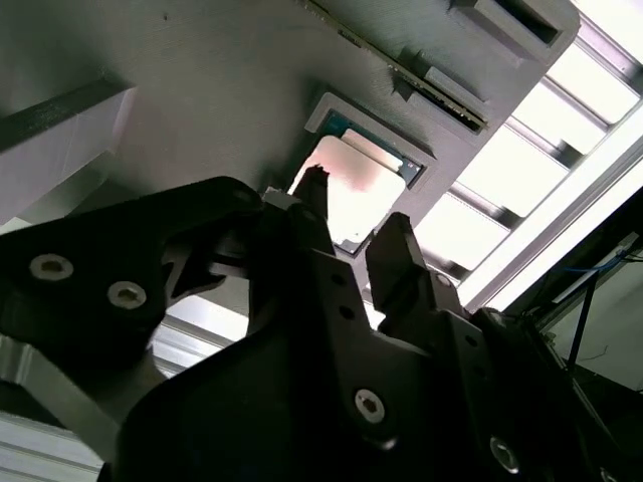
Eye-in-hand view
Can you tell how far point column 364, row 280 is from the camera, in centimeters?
21.3
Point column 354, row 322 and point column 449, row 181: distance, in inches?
5.0
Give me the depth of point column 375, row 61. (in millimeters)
158
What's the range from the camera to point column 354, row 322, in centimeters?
8.1
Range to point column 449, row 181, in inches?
7.3
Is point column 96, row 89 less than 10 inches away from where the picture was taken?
Yes
